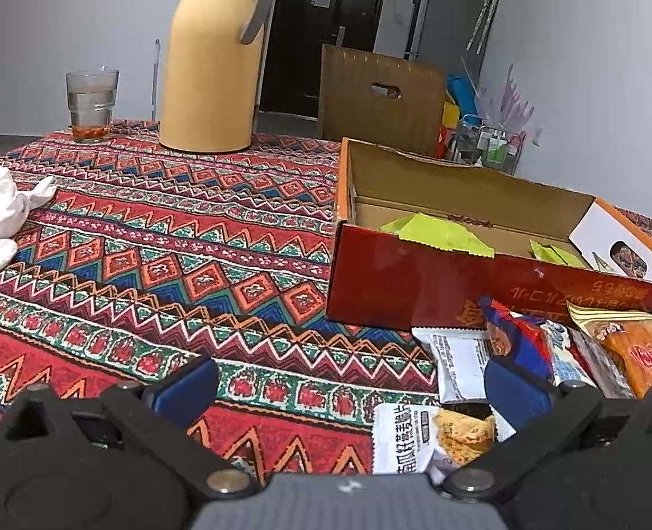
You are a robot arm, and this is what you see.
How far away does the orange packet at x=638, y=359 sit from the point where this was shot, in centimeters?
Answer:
19.6 cm.
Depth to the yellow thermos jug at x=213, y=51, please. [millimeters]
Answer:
480 mm.
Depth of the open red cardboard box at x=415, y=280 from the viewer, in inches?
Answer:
9.9 in.
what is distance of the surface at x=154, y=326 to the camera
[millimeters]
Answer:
241 mm.
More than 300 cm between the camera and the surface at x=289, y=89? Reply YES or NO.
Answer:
YES.
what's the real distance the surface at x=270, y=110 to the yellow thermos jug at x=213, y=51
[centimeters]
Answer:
449.1 cm.
